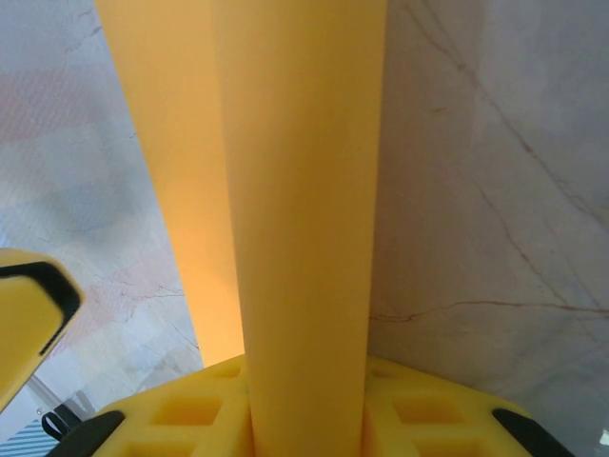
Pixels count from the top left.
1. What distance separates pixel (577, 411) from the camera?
6.2cm
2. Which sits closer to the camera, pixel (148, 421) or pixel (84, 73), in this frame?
pixel (148, 421)
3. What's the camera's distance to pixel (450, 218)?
6.1cm
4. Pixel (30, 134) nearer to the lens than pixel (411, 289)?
no
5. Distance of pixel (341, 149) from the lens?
4.7cm
